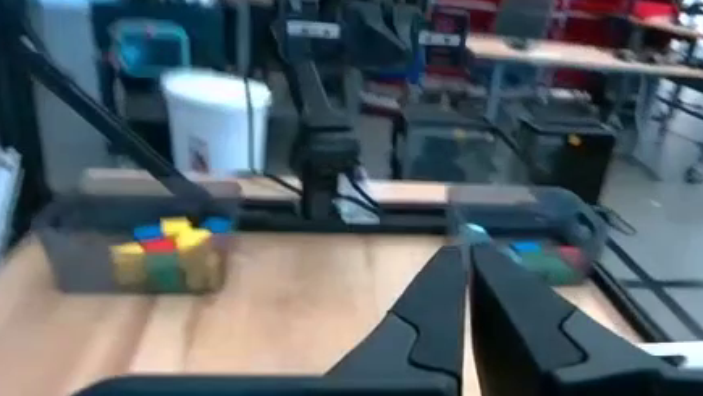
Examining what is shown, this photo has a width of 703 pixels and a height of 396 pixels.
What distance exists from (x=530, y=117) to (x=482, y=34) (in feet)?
5.307

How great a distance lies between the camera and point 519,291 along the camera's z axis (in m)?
0.081

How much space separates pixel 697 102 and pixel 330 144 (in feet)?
13.720

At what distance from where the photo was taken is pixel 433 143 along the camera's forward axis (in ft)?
8.880

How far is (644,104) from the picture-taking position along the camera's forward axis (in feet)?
11.574

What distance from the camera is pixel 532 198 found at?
75.9 centimetres

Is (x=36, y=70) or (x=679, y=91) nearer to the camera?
(x=36, y=70)

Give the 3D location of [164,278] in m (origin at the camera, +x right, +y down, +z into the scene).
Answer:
(-0.203, 0.088, 0.603)

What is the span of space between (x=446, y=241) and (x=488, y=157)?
218.1cm

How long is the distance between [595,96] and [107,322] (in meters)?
4.057

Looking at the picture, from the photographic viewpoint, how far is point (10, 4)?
1.969ft

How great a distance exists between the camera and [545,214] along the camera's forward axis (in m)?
0.768

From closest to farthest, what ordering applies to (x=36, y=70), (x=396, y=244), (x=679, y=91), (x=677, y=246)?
(x=36, y=70), (x=396, y=244), (x=677, y=246), (x=679, y=91)

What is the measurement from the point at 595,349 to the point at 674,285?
2.535m

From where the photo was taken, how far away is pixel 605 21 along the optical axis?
3961mm

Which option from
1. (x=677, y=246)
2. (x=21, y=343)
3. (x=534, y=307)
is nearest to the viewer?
(x=534, y=307)

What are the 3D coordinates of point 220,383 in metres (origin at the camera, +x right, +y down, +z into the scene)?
(-0.009, 0.013, 0.038)

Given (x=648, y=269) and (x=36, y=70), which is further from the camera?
(x=648, y=269)

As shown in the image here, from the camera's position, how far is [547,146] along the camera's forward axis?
8.129 ft

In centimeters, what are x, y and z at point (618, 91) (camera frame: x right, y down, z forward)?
(203.4, -81.2, 377.4)

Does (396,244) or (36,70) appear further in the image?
(396,244)

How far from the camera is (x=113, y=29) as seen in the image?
2.537 meters

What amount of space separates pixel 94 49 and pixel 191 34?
456 millimetres
